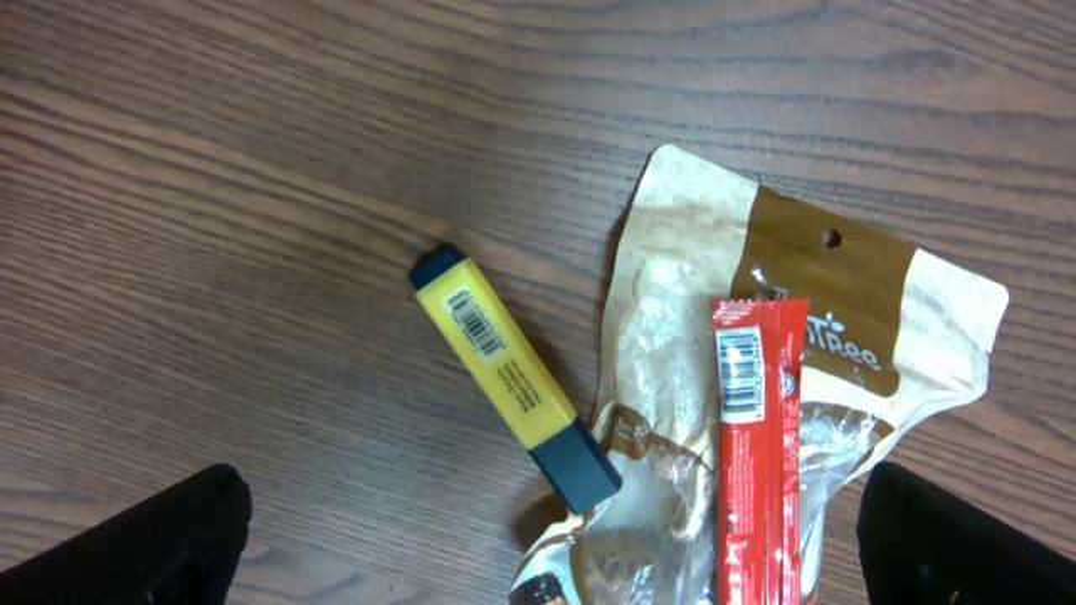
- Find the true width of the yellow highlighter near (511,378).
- Close to 2.4 cm.
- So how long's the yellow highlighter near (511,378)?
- Probably 11.7 cm.
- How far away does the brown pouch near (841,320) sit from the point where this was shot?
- Estimated at 20.2 cm.
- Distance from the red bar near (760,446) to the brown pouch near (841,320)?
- About 5.7 cm apart.
